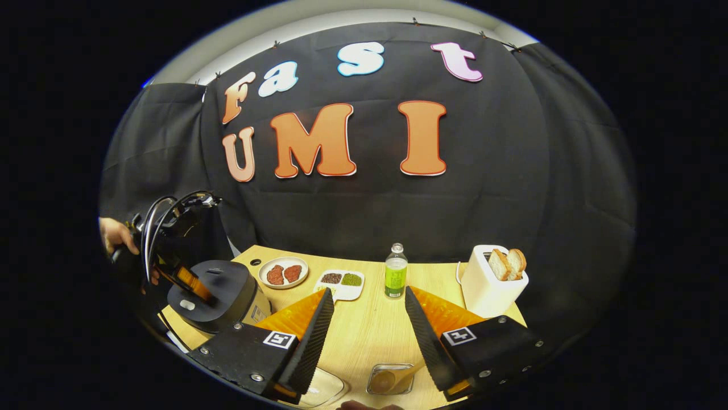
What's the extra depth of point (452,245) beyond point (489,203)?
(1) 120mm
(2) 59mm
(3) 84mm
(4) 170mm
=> 3
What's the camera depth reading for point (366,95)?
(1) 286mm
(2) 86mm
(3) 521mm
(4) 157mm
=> 3
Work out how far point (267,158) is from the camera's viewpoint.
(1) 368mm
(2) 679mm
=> 2
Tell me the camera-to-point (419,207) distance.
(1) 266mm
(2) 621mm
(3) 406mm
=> 2
